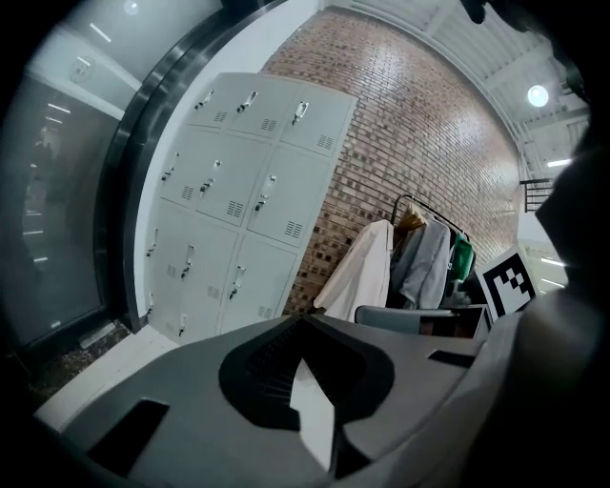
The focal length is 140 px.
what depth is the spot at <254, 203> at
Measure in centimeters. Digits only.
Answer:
61.8
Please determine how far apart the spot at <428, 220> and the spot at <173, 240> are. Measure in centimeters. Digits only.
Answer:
160.2
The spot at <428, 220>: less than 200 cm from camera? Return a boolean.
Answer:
true
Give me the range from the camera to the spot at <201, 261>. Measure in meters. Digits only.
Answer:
0.632
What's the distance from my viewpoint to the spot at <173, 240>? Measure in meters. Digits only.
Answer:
0.614
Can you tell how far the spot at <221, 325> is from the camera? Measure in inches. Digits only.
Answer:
26.5
